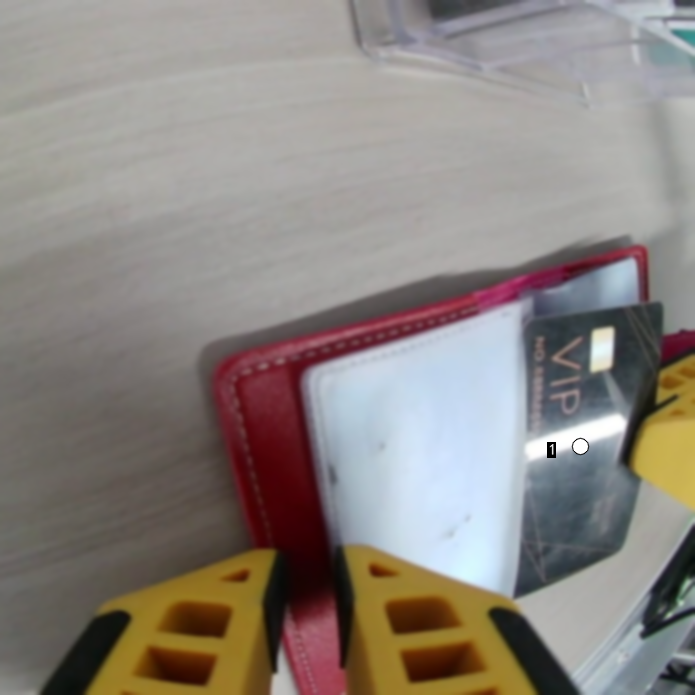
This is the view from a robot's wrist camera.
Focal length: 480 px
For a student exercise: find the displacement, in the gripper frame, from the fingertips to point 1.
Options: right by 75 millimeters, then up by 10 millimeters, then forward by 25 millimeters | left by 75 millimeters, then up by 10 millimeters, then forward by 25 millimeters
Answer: right by 75 millimeters, then up by 10 millimeters, then forward by 25 millimeters
